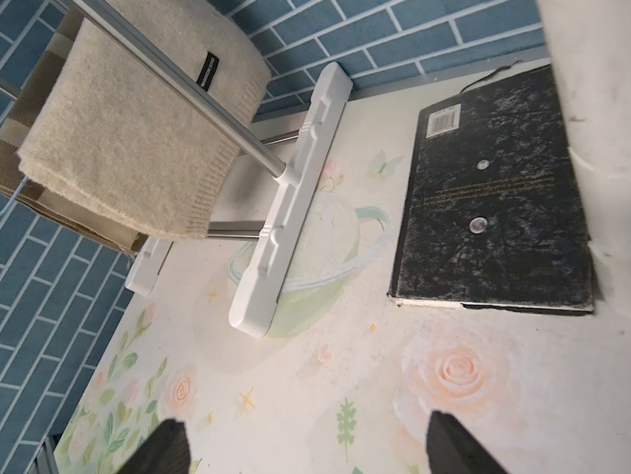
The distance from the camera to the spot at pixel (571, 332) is 25.8 cm.
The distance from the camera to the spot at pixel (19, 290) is 64.3 cm.
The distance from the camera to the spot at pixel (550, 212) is 28.1 cm.
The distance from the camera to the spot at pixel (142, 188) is 40.5 cm.
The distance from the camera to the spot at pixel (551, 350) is 26.1 cm.
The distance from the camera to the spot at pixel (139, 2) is 37.8 cm.
